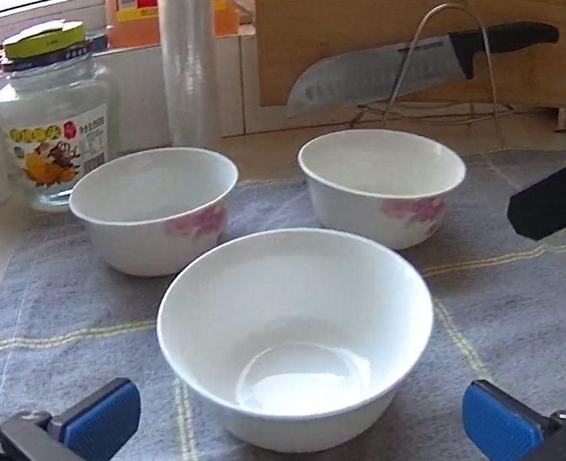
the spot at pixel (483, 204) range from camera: 37.2 centimeters
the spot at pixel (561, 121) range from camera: 53.2 centimeters
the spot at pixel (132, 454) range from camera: 19.0 centimeters
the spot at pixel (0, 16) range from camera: 48.6 centimeters
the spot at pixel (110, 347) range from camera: 24.8 centimeters
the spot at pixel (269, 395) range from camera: 21.5 centimeters
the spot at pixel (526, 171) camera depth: 43.0 centimeters
